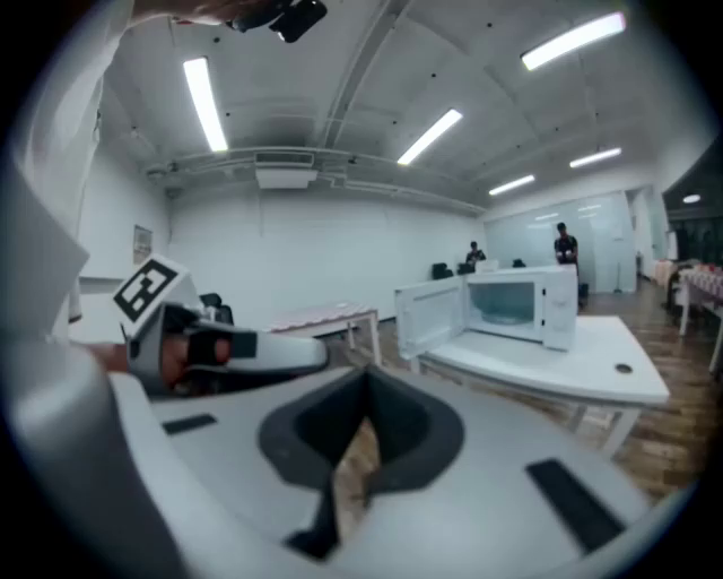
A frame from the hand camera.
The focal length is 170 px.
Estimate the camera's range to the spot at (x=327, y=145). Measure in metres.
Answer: 2.60 metres
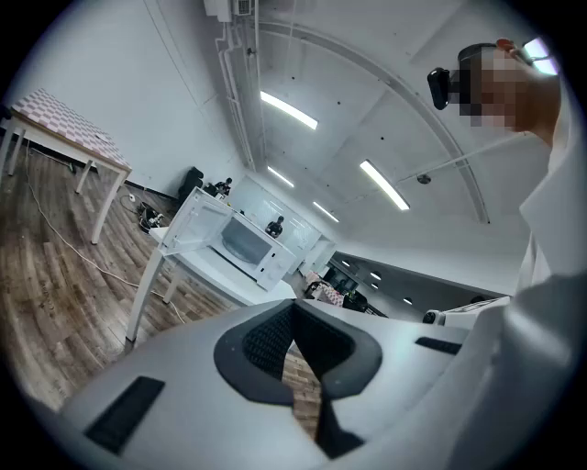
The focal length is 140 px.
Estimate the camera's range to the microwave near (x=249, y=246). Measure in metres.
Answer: 0.86 metres
